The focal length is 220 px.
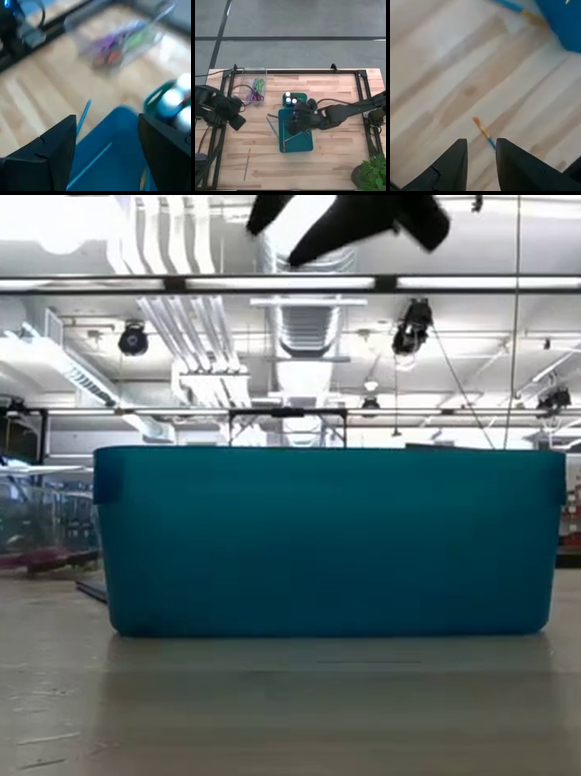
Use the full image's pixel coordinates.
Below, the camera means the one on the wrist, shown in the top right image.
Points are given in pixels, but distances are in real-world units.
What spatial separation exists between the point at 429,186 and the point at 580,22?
0.39 meters

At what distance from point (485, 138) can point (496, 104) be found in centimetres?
5.9

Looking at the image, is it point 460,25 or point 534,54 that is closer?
point 460,25

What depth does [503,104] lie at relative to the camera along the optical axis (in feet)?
1.19

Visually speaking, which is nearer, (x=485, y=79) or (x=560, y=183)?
(x=560, y=183)

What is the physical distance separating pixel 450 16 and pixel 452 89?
0.10 m

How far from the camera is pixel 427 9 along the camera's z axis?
0.952 feet

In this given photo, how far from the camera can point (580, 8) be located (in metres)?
0.38

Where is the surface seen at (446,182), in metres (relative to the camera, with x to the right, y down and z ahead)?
(-0.011, 0.025, 0.061)

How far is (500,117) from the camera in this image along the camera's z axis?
36.5 centimetres

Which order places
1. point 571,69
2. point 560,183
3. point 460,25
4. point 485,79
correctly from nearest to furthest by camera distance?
point 560,183
point 460,25
point 485,79
point 571,69

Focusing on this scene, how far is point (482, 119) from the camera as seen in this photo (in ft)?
1.16

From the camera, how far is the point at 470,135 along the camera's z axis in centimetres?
35.2

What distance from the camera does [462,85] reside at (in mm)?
330

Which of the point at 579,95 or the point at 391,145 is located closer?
the point at 391,145

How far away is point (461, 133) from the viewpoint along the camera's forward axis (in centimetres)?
34.6

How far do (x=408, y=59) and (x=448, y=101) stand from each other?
3.28 inches

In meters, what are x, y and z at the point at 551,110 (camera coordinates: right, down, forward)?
(0.114, 0.027, 0.400)

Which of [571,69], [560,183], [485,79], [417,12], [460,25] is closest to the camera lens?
[560,183]

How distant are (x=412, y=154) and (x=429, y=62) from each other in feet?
0.47

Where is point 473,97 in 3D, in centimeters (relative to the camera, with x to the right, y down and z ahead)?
(-2.0, 0.4, 34.0)

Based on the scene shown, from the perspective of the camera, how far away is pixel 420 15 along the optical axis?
289 mm

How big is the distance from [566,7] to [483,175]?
0.30 m
